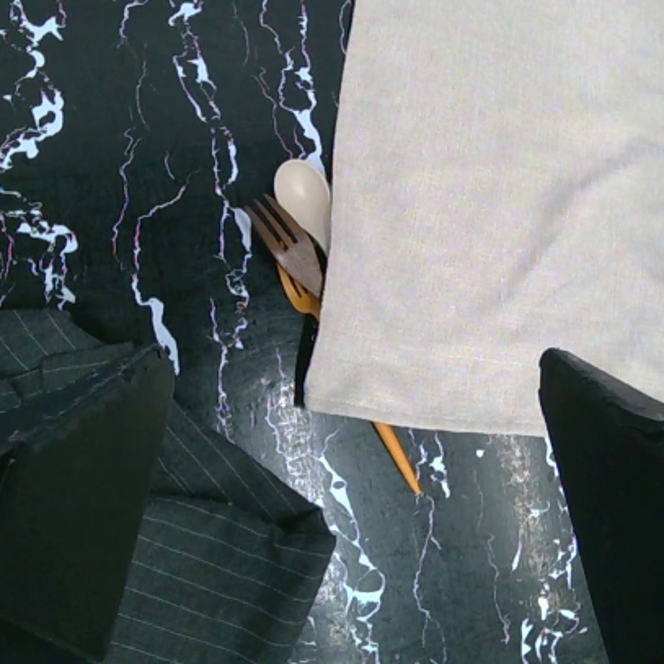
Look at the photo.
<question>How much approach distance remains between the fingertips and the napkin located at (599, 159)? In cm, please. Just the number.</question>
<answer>29.7</answer>
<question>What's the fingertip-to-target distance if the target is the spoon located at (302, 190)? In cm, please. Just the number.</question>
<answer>25.4</answer>
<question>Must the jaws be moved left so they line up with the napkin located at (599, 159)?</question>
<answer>no</answer>
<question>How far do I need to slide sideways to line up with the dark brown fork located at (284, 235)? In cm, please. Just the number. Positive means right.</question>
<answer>-4.9</answer>
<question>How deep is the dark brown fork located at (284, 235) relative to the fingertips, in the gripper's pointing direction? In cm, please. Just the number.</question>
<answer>18.3</answer>
